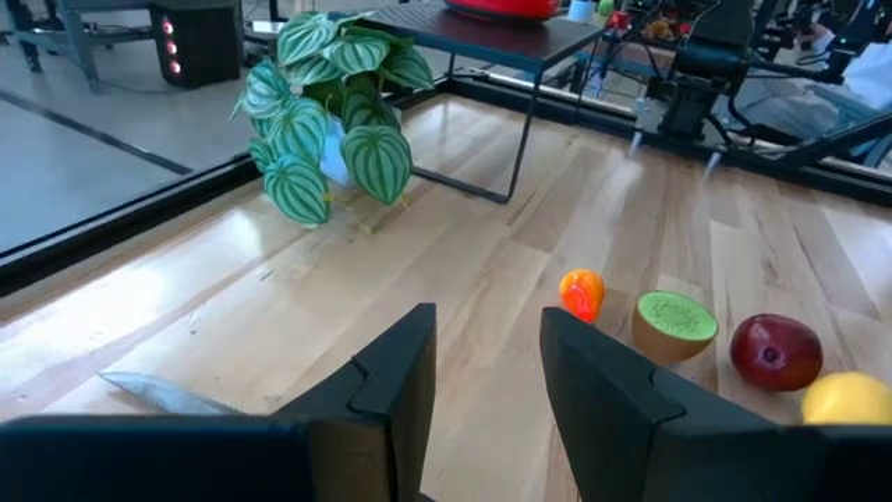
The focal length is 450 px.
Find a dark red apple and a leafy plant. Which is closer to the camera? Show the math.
Dark red apple: at (775, 343), depth ~ 27.1 cm
Leafy plant: at (317, 88), depth ~ 37.6 cm
Compare the depths: 27.1 < 37.6
Closer to the camera: dark red apple
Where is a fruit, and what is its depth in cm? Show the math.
Pixel: (673, 322)
Opposite edges: (633, 327), (717, 327)
Apparent size = 717 - 633 = 84 px
True size ~ 5.1 cm
Distance from the camera = focal length * true size / apparent size = 450 * 5.1 / 84 = 27.3 cm
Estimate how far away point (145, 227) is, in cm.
33.9
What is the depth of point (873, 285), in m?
0.420
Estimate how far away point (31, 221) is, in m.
1.696
